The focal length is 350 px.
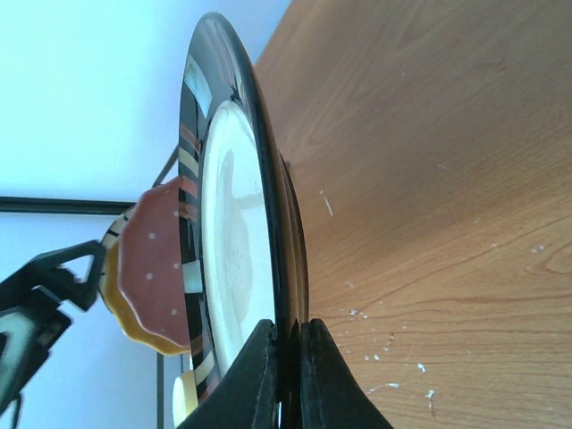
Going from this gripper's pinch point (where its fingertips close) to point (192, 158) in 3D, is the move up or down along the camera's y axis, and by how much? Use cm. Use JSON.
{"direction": "up", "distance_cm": 6.9}

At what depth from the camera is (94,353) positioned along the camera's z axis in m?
0.790

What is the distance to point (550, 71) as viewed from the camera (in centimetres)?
18.6

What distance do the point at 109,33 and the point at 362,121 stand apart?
14.15 inches

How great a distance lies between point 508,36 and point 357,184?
0.155m

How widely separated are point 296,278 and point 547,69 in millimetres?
199

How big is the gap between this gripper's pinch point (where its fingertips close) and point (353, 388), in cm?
3.9

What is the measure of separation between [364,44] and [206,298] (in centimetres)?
25.9

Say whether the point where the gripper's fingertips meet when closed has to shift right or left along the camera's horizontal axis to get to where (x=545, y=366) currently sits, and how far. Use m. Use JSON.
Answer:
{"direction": "right", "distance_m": 0.137}

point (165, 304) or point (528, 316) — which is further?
point (165, 304)

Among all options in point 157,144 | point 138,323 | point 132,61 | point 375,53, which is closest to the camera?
point 375,53

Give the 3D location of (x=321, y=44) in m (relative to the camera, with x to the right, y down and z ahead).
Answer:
(0.039, -0.183, 0.378)

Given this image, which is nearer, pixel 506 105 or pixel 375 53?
pixel 506 105

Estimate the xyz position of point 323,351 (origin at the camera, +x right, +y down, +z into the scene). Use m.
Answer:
(0.008, 0.028, 0.072)

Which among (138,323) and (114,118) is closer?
(138,323)

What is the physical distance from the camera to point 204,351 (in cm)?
23.7

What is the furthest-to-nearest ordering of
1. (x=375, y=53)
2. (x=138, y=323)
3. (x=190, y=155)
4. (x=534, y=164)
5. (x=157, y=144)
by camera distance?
(x=157, y=144) → (x=138, y=323) → (x=375, y=53) → (x=190, y=155) → (x=534, y=164)

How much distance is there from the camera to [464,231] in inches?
8.94

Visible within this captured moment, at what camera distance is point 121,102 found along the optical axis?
0.569 m

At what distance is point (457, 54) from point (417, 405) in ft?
0.819

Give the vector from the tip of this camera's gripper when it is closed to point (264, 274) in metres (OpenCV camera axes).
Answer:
(-0.012, -0.003, 0.070)

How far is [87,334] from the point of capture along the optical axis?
0.797 m

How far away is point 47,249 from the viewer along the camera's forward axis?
825 mm

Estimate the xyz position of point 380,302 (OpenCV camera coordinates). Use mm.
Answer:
(78, 74, 290)

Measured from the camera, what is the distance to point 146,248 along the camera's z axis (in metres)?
0.361

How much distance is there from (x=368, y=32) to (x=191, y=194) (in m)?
0.216

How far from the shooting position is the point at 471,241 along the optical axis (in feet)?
0.728
